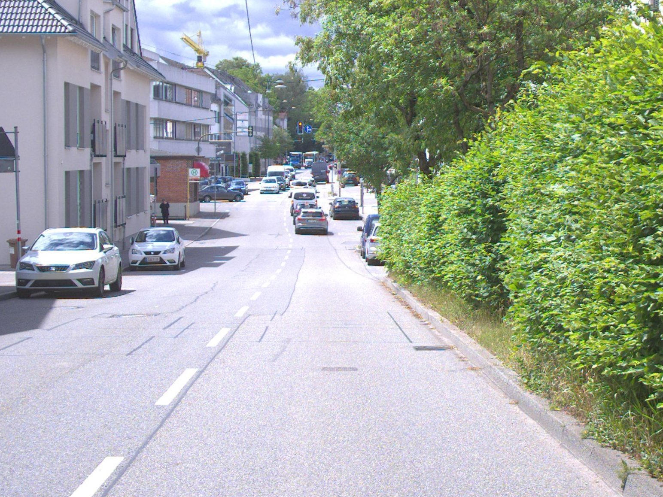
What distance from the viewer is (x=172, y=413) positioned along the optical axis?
39.7 ft

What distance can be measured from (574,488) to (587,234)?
1.92 m

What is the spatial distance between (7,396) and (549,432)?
4.94 metres

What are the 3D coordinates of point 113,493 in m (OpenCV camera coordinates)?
(-1.25, 1.40, 8.48)

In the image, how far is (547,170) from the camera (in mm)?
11368

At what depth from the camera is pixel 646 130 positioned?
25.9 ft

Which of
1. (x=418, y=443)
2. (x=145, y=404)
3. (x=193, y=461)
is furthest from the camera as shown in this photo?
(x=145, y=404)

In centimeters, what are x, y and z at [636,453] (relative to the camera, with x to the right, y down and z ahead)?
(186, 125, 897)

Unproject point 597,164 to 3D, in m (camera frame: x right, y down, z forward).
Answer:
(1.72, -0.54, 9.46)

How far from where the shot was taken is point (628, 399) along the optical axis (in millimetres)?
9363

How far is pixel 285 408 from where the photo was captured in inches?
486

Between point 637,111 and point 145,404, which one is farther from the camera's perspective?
point 145,404

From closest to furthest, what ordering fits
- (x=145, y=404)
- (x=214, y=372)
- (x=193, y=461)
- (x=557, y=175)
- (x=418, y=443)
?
(x=193, y=461)
(x=418, y=443)
(x=557, y=175)
(x=145, y=404)
(x=214, y=372)

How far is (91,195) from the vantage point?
52.4m

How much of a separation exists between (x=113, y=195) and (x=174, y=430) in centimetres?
4647

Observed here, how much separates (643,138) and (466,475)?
2.32 m

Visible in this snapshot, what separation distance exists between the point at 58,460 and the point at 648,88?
4.42 m

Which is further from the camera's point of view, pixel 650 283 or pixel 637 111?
pixel 637 111

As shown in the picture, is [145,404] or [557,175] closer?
[557,175]

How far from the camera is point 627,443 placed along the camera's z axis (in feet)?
29.8

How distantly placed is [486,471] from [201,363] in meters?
7.38

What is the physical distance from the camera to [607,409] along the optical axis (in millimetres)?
9993

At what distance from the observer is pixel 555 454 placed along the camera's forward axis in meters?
9.89
